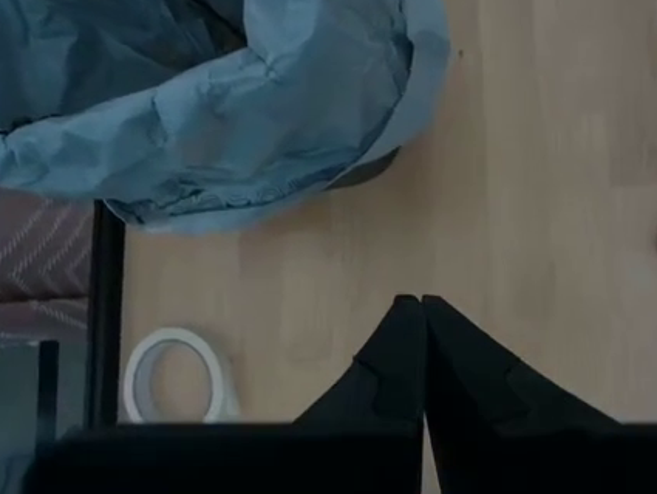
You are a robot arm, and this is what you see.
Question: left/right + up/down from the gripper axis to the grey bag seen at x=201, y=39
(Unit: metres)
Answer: Left by 0.144 m, up by 0.061 m

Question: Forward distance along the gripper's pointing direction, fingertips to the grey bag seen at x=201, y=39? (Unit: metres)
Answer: 0.294 m

